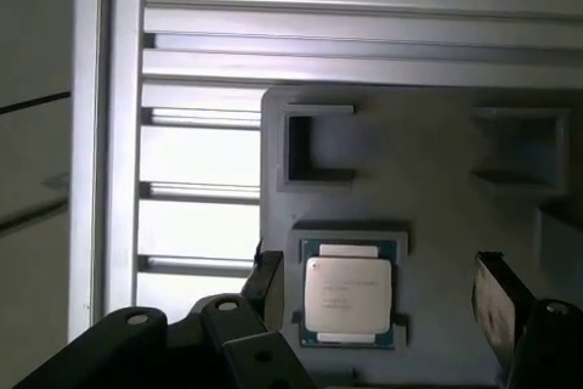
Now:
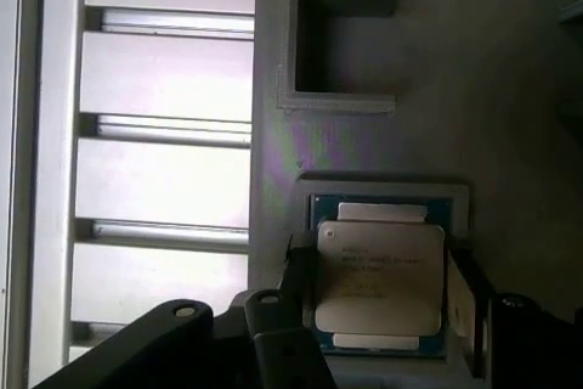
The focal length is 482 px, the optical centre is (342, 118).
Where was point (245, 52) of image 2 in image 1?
[255, 138]
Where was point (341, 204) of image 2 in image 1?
[322, 246]
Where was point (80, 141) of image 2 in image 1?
[140, 202]
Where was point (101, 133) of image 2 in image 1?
[153, 193]
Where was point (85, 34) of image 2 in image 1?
[142, 128]
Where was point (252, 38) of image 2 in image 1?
[258, 127]
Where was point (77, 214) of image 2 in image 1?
[139, 252]
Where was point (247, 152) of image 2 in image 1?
[257, 208]
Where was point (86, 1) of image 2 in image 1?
[142, 104]
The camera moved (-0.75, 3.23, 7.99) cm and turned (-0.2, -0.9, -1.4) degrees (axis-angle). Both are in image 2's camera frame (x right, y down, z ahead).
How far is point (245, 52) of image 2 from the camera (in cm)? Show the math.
Same point in image 1: (255, 138)
Lens distortion: small
With the camera's turn undone = (255, 138) rotated by (0.2, 0.9, 1.4) degrees = (262, 134)
Disparity in y = 134 − 52 = 82 px
Pixels from centre = 134 − 118 = 16 px
Depth = (focal length × move down − pixels from centre × move ahead) ÷ disparity = (482 × 3.23 − 16 × 7.99) ÷ 82 = (1556.86 − 127.84) ÷ 82 = 1429.02 ÷ 82 = 17.4 cm
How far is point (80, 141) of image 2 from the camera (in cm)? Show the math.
Same point in image 1: (140, 202)
Lens distortion: small
With the camera's turn undone = (140, 202) rotated by (0.2, 0.9, 1.4) degrees = (147, 195)
Disparity in x = 147 − 80 = 67 px
Pixels from centre = 147 − 342 = -195 px
Depth = (focal length × move right − pixels from centre × move ahead) ÷ disparity = (482 × (-0.75) − (-195) × 7.99) ÷ 67 = (-361.5 − (-1558.05)) ÷ 67 = 1196.55 ÷ 67 = 17.9 cm
